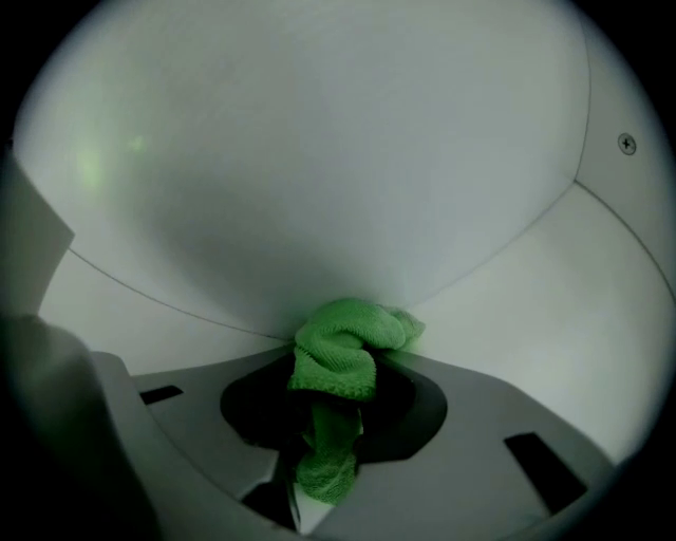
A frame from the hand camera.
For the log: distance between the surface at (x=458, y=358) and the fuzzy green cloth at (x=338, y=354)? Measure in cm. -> 7.6 centimetres
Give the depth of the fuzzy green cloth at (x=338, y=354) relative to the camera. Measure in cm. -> 7.8 centimetres
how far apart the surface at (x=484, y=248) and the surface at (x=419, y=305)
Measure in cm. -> 5.9 centimetres
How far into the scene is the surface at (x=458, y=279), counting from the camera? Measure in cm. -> 9.8 centimetres
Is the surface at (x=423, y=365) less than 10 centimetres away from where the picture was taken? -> yes
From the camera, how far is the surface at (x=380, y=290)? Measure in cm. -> 9.2 centimetres
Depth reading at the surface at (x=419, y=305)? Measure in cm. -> 10.8 centimetres
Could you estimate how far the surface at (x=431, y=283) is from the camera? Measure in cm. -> 9.6 centimetres
